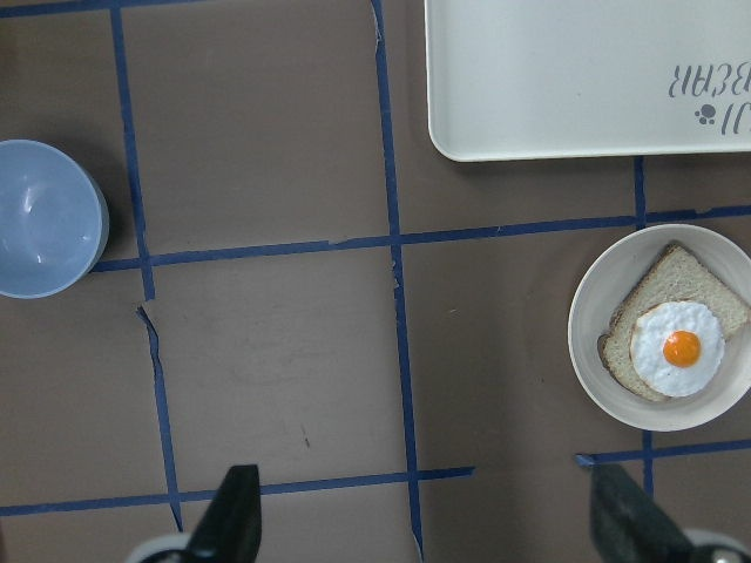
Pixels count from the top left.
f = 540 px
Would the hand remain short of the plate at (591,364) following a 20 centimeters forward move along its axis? Yep
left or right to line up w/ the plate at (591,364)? Right
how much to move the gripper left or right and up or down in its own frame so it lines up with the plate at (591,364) Right: 19.1 centimeters; down: 6.2 centimeters
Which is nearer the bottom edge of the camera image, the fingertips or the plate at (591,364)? The fingertips
